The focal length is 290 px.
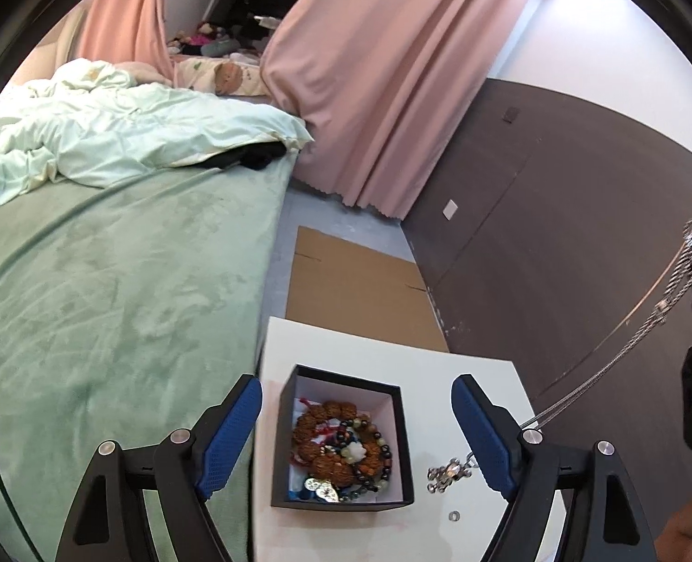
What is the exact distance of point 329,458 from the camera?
197 mm

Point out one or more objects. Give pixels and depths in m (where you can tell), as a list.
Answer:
- chunky brown seed-bead bracelet (322, 434)
- open black jewelry box (343, 441): 0.216 m
- small silver ring (454, 515)
- silver pendant (447, 474): 0.253 m
- silver chain (631, 340)
- white table (433, 399): 0.333 m

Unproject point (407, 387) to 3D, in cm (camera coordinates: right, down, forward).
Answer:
(7.7, 13.2, 33.4)

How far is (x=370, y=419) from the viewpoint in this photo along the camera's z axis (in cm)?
26.8

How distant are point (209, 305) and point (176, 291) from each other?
47 millimetres

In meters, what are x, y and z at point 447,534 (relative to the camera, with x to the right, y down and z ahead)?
(0.103, 0.259, 0.193)

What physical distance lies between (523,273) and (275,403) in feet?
3.047

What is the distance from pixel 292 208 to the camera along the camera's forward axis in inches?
58.27

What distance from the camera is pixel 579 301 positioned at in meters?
0.623

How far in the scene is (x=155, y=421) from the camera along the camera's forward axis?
0.608 feet

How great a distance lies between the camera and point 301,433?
215mm

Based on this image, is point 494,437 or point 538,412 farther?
point 538,412

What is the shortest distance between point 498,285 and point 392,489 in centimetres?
94.7

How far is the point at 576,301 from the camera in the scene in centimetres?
63.4

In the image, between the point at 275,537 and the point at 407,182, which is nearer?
the point at 275,537

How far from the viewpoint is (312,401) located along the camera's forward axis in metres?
0.263

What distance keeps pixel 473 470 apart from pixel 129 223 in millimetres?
586

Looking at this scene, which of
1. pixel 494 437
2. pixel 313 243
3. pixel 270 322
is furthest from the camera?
pixel 313 243
